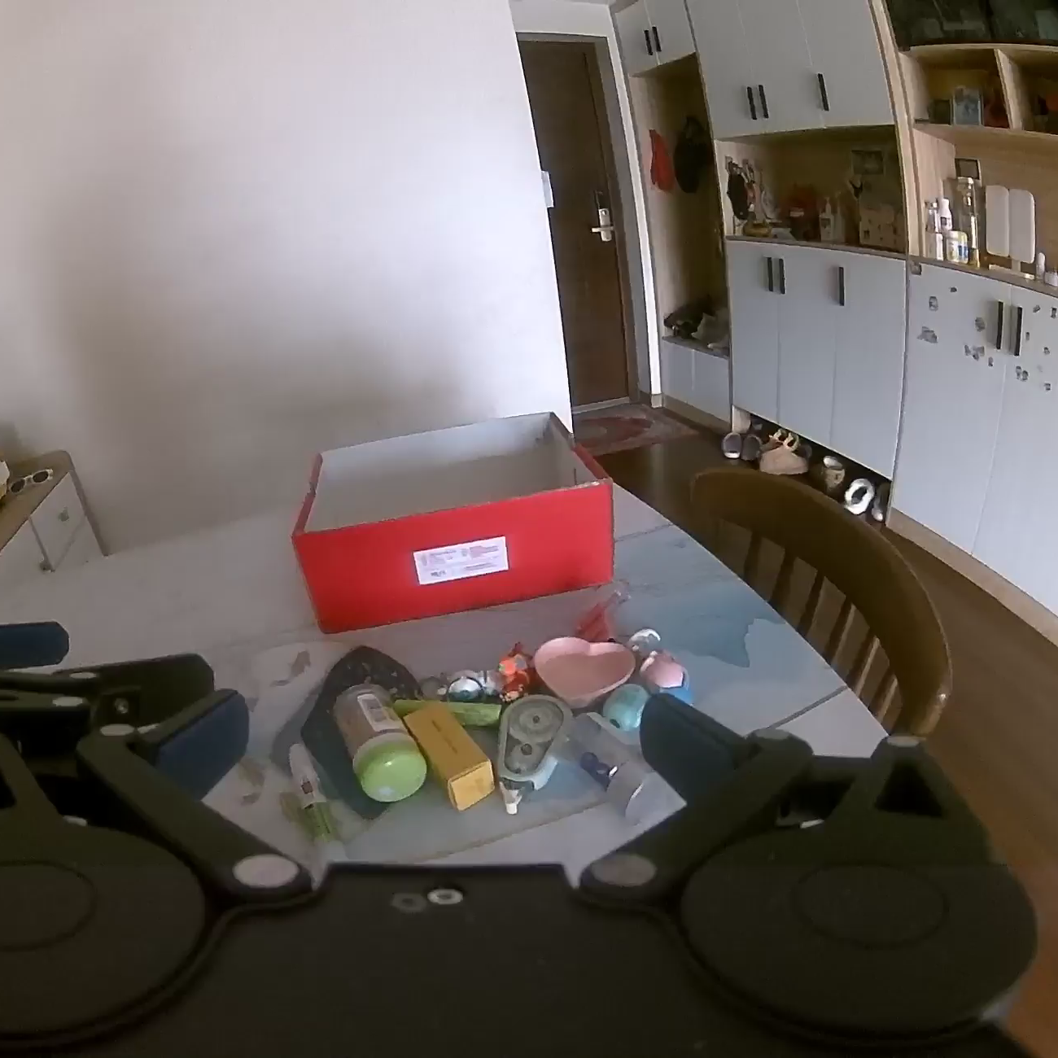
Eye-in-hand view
1. Which would take more wrapping paper to cover completely, the pink heart-shaped bowl at (579, 670) or the red cardboard box at (493, 512)?
the red cardboard box
2. Does the pink heart-shaped bowl at (579, 670) need a smaller clear spot on the shelf than the red cardboard box at (493, 512) before the robot sets it down?
yes
